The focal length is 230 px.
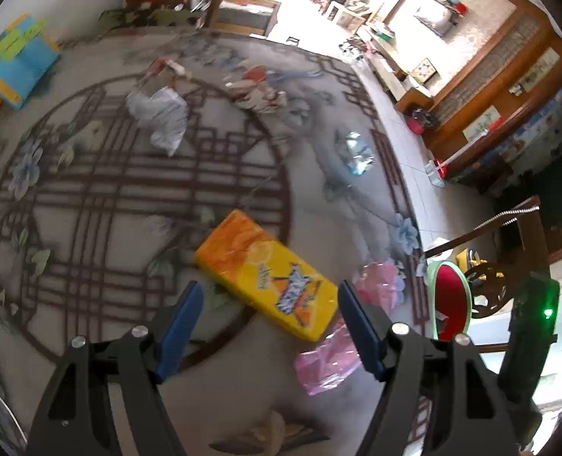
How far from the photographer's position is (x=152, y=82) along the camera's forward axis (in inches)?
8.48

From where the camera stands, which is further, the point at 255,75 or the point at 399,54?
the point at 399,54

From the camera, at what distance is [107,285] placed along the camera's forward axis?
17.4 centimetres

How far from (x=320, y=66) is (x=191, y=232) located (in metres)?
0.479

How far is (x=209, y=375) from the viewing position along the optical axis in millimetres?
179

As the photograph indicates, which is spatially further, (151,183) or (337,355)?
(151,183)

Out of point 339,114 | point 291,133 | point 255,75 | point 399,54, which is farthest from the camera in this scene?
point 399,54

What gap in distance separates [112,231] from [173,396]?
0.175 meters

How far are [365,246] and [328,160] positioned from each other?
13.4cm

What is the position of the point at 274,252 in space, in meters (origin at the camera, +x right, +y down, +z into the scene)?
(-0.006, 0.021, 0.206)

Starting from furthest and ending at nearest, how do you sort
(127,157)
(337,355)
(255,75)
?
(255,75)
(127,157)
(337,355)

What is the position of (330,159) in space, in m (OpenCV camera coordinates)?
(0.073, -0.101, 0.327)

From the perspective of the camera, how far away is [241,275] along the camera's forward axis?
188mm

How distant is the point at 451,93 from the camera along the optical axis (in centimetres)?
167.6

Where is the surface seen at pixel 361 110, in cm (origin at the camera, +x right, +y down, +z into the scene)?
(17.0, -24.4, 42.0)

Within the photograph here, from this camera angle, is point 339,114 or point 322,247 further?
point 339,114

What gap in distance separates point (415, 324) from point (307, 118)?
1.183ft

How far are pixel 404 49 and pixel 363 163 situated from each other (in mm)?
3450

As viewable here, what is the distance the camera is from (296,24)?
2.370 metres

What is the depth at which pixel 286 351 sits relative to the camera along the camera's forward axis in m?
0.211

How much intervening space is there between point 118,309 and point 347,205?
11.78 inches

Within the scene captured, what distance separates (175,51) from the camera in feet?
1.052

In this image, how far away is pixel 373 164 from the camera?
1.185 ft
